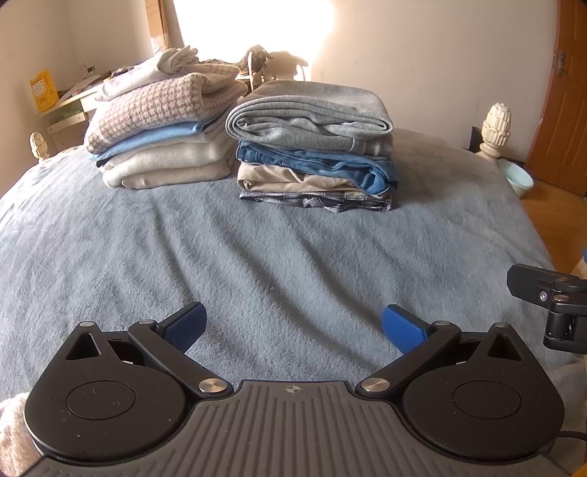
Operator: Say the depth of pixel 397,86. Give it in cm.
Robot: Approximately 131.7cm
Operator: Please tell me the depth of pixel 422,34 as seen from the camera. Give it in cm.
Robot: Approximately 106.3cm
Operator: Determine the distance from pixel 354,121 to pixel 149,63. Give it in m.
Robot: Approximately 0.364m
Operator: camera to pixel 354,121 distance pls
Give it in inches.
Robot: Approximately 14.1in
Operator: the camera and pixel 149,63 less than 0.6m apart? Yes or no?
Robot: Yes
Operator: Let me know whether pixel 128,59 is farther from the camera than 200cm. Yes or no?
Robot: No
